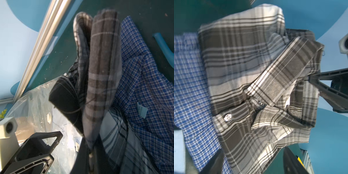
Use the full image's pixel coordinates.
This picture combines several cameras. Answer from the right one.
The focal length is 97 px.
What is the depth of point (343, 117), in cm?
35.2
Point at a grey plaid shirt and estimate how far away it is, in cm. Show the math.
Position in the image: (244, 67)
Endpoints: (210, 98), (307, 81)
Span in pixels = sqrt((307 - 210)**2 + (98 - 81)**2) = 98 px
Physical span ~ 16.6 cm
Depth = focal length * physical span / span in pixels = 97 * 16.6 / 98 = 16.4 cm
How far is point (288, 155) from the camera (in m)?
0.078
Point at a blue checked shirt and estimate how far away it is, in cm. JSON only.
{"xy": [176, 72], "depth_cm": 14.4}
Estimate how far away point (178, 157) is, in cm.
13.6
